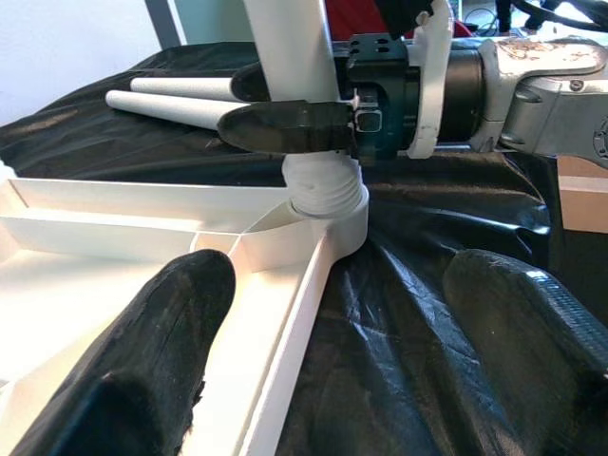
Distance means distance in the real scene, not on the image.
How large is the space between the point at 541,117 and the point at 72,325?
303 mm

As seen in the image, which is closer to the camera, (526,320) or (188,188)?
(526,320)

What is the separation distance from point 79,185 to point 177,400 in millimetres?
315

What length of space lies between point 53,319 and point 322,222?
0.645ft

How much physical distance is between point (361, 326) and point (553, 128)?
5.64 inches

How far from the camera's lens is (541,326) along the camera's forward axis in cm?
6.7

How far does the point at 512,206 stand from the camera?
11.35 inches

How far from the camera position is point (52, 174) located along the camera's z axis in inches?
17.68

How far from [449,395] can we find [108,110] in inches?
23.97

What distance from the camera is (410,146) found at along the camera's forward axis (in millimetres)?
204

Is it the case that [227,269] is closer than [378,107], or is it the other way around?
[227,269]

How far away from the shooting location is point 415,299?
0.234 meters

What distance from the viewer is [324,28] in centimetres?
19.7

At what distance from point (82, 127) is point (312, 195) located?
1.516ft

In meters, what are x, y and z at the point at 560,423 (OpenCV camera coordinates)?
(0.041, 0.031, 0.062)

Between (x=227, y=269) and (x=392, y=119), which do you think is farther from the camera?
(x=392, y=119)

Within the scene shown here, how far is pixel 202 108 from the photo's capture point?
1.473 ft

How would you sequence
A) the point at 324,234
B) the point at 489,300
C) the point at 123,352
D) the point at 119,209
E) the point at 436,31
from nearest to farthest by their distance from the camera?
the point at 123,352 → the point at 489,300 → the point at 436,31 → the point at 324,234 → the point at 119,209

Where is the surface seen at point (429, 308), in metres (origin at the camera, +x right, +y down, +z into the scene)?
(0.071, 0.046, 0.228)

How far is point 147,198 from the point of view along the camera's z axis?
0.312m

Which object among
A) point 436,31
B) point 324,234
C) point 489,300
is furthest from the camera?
point 324,234

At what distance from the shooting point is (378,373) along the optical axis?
8.00 inches

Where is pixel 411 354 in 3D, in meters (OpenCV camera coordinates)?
(0.055, 0.067, 0.207)
